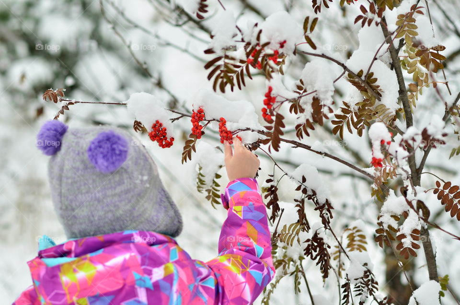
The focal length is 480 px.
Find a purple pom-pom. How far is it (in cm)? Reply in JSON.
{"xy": [108, 151], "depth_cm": 77.0}
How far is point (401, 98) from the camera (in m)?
0.993
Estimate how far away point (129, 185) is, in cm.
80.1
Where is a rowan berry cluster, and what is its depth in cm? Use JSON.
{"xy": [268, 104], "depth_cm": 79.4}
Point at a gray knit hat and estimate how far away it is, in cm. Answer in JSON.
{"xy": [104, 182], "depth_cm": 78.9}
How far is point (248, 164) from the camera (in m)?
0.979
